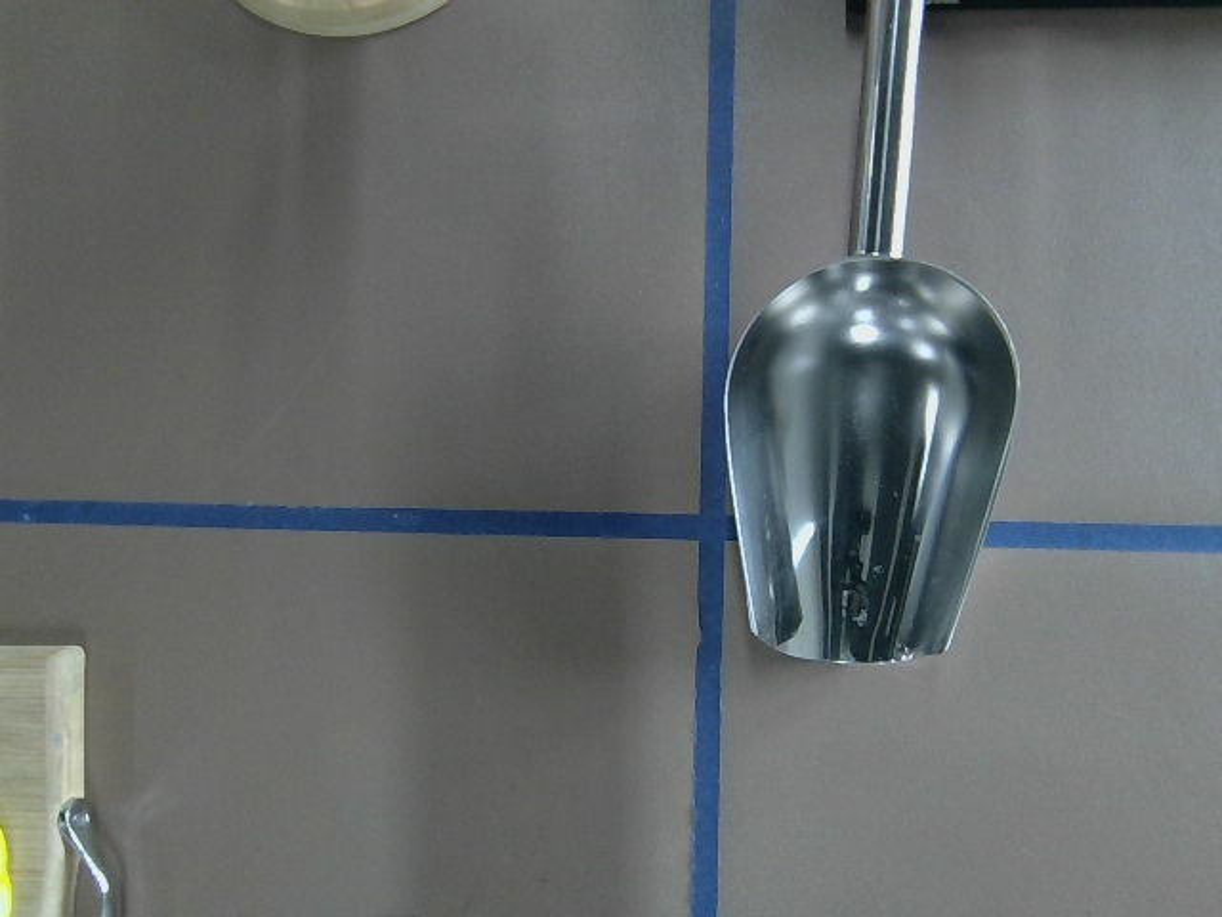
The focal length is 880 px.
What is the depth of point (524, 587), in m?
0.352
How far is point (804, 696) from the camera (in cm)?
34.0
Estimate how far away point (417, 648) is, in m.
0.356
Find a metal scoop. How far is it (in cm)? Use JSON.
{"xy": [871, 459], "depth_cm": 31.4}
